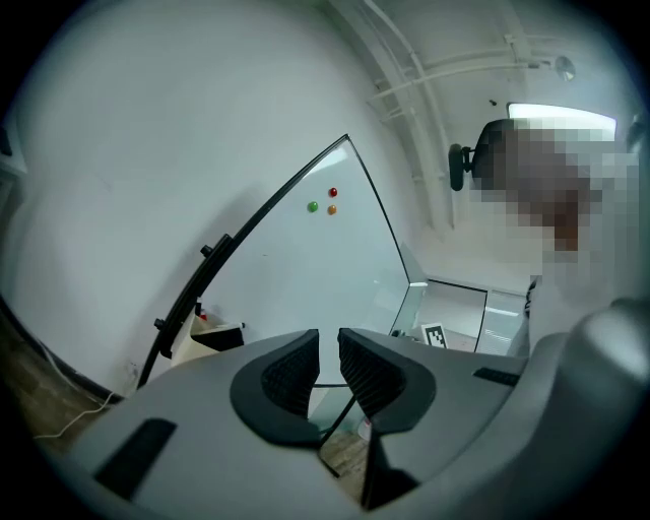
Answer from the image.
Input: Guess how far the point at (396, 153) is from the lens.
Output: 165 cm
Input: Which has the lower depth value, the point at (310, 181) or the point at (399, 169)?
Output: the point at (310, 181)
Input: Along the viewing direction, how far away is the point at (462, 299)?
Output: 177 cm
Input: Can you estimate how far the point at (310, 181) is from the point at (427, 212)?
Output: 261 cm
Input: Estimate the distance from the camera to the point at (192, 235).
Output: 52 cm
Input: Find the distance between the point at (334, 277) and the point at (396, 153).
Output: 198 cm
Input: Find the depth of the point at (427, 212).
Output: 228 cm
